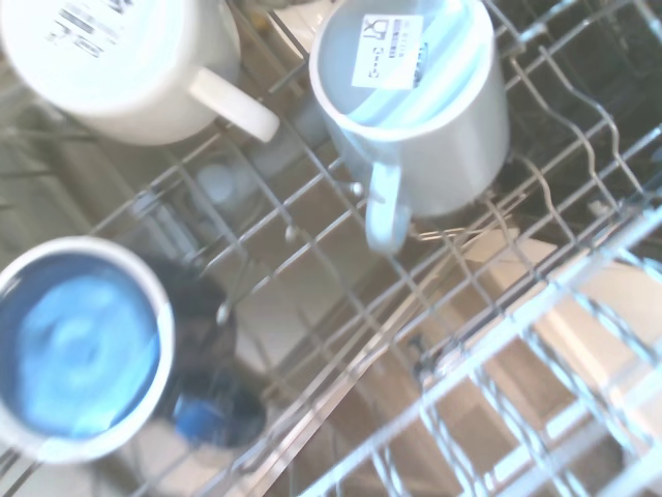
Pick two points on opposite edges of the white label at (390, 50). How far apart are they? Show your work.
Real span: about 2.6 cm
Edge pixels: (359, 46), (418, 55)
Apparent span = sqrt((418 - 359)^2 + (55 - 46)^2) = 60 px
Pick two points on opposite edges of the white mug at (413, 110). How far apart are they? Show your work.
Real span: about 7.9 cm
Edge pixels: (333, 139), (502, 78)
Apparent span = sqrt((502 - 333)^2 + (139 - 78)^2) = 180 px
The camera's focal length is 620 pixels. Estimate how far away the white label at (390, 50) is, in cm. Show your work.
Depth = focal length * real span / apparent span = 620 * 2.6 / 60 = 26.9 cm
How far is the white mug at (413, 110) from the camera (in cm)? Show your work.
Depth = focal length * real span / apparent span = 620 * 7.9 / 180 = 27.2 cm
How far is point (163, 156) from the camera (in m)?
0.397
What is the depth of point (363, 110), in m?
0.265
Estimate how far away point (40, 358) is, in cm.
27.2
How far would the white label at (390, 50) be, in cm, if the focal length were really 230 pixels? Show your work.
Depth = focal length * real span / apparent span = 230 * 2.6 / 60 = 10.0 cm
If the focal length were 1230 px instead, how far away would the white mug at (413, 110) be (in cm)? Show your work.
Depth = focal length * real span / apparent span = 1230 * 7.9 / 180 = 54.0 cm
